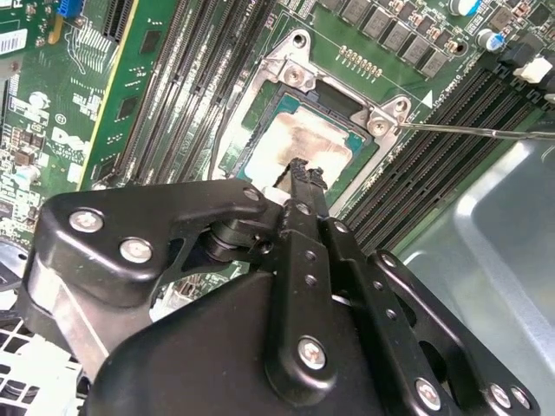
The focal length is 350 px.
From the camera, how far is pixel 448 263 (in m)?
0.180

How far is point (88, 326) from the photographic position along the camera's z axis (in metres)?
0.060

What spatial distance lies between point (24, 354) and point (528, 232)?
306 millimetres

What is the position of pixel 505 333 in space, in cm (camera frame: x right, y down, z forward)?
(9.4, 5.2, 13.9)

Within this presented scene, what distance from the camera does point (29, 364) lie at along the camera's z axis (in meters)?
0.227

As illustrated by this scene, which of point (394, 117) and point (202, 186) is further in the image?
point (394, 117)

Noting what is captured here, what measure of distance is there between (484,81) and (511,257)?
80 millimetres

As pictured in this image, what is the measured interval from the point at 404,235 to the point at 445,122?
0.227ft

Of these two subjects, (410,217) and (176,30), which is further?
(410,217)

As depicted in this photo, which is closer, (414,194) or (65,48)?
(65,48)

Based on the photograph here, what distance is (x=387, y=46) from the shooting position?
0.141 meters

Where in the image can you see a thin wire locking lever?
(477, 132)

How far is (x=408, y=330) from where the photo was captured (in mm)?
83

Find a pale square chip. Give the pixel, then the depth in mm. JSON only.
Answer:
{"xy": [295, 139], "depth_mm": 163}

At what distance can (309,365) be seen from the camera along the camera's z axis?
2.35 inches

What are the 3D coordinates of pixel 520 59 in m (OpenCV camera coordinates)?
(0.096, -0.058, 0.133)

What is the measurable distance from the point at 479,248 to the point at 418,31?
106mm

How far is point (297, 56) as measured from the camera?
14.7cm

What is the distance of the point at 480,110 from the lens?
159mm
